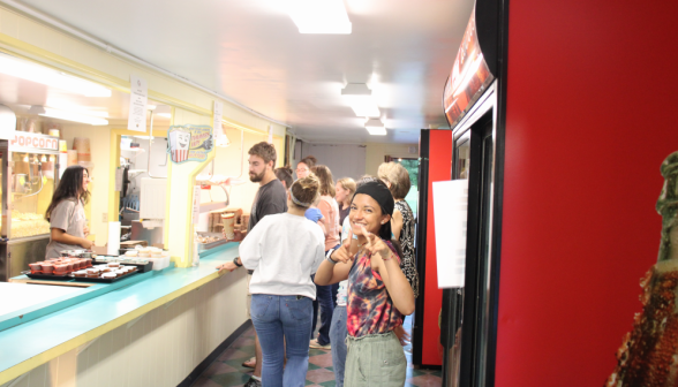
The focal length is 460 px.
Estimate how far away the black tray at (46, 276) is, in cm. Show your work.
Edge pixels: (25, 274), (72, 278)
Real size ≈ 31.2 cm
Size in the image = sqrt((72 - 25)^2 + (278 - 274)^2) = 47 px
Depth = focal length * real size / size in the image = 460 * 31.2 / 47 = 305.4 cm
